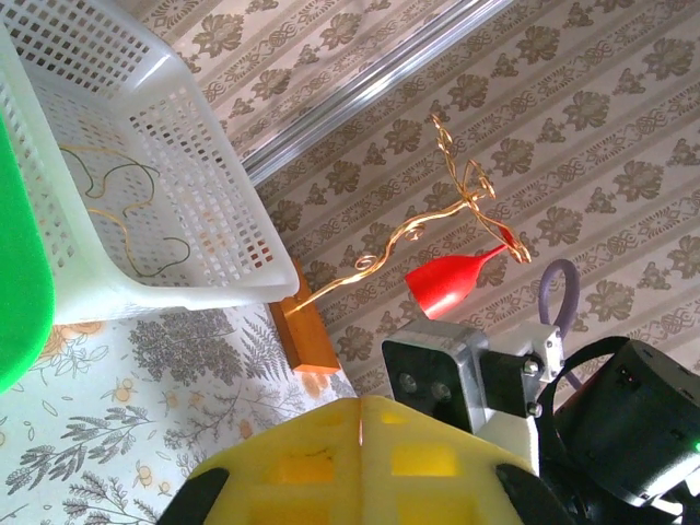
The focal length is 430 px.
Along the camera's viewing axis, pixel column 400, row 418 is 0.080 metres out.
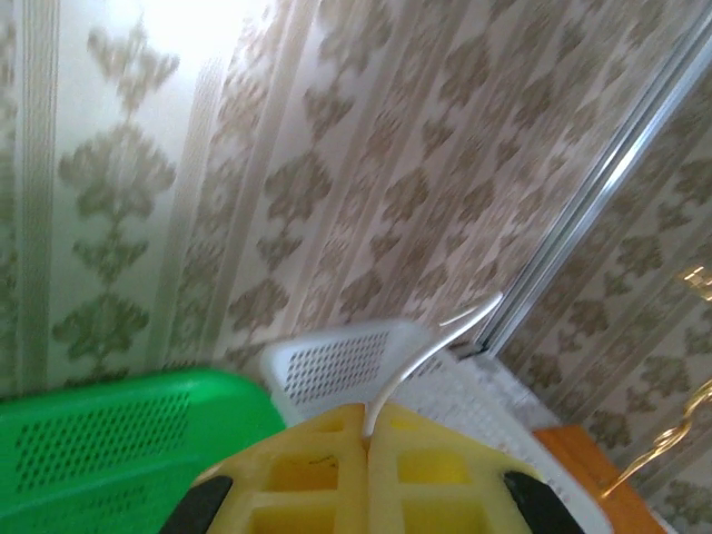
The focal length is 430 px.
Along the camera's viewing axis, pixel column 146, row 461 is 0.413 metres out.
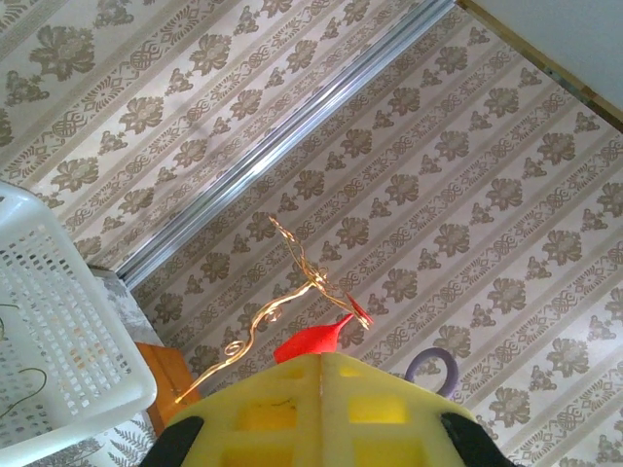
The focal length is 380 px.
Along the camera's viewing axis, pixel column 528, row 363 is 0.669 metres out.
